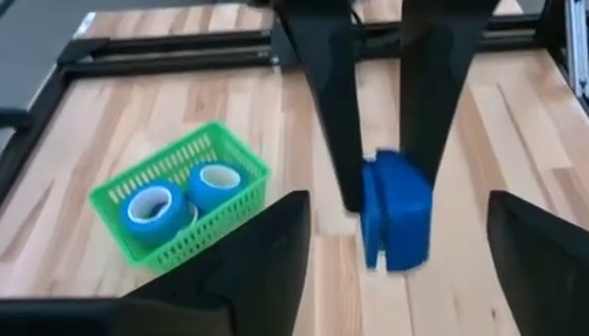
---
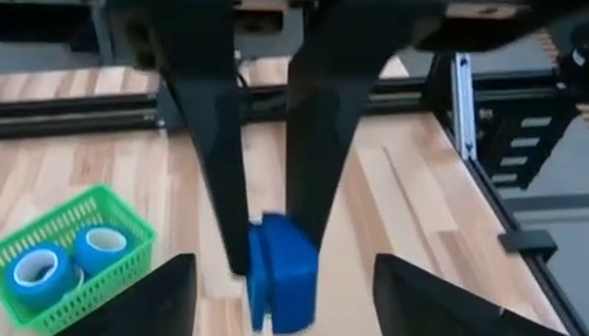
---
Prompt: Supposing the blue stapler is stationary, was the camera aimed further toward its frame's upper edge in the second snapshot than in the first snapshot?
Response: yes

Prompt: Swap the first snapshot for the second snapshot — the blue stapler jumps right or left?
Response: left

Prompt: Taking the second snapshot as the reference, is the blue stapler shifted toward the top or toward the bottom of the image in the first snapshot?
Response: toward the top

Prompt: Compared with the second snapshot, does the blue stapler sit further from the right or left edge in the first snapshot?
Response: left

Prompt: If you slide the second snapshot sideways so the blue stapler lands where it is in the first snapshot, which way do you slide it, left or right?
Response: right

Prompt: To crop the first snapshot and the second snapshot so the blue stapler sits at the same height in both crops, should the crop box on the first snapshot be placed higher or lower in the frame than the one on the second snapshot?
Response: higher

